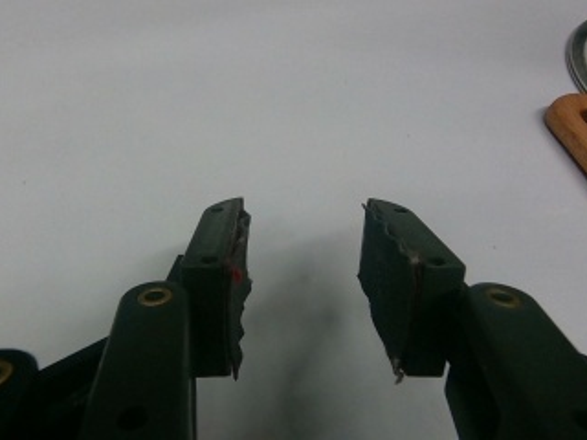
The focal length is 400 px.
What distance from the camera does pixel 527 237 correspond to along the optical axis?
13.9 cm

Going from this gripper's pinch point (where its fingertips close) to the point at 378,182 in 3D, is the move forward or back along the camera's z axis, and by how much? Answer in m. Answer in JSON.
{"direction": "forward", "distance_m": 0.038}

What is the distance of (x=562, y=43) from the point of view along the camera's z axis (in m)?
0.206

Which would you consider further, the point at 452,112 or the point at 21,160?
the point at 452,112

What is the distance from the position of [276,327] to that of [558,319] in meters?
0.084

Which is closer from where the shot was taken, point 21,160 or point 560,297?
point 560,297

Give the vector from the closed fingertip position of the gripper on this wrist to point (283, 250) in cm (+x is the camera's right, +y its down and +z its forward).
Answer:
(-0.6, 0.8, 1.9)

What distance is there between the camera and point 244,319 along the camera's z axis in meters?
0.117

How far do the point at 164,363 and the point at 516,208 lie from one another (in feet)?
0.444

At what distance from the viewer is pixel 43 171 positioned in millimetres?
145

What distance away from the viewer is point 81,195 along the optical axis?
140 mm

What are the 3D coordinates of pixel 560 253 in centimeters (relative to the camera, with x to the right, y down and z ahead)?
(8.7, 1.1, 13.6)

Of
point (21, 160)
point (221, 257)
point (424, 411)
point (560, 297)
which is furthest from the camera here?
point (21, 160)

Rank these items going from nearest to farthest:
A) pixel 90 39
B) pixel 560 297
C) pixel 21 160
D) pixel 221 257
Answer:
pixel 221 257 < pixel 560 297 < pixel 21 160 < pixel 90 39

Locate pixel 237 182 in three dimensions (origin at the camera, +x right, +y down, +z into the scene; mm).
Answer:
(-21, -14, 146)

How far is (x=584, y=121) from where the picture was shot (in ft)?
0.528

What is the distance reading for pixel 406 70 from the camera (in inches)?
7.40

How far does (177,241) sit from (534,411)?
0.354ft

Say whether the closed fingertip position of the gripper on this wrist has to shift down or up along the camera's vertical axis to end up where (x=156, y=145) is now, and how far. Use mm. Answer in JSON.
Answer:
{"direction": "up", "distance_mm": 32}

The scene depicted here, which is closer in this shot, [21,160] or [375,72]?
[21,160]

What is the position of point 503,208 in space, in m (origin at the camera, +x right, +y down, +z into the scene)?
(0.074, -0.004, 0.146)

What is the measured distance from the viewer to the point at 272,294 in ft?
0.402

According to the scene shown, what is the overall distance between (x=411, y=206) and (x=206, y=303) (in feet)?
0.311

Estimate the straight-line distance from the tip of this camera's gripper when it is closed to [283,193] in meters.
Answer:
0.035

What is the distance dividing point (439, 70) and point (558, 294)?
0.112m

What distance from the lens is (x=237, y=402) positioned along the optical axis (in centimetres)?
10.5
